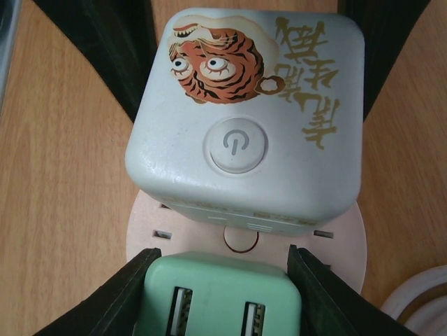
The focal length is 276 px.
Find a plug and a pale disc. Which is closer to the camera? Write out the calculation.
Plug: pixel (221, 294), depth ≈ 6.7 cm
Pale disc: pixel (349, 246), depth ≈ 13.2 cm
Depths: 6.7 < 13.2
Answer: plug
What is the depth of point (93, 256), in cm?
14.6
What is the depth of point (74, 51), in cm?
19.2
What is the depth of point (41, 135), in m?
0.173
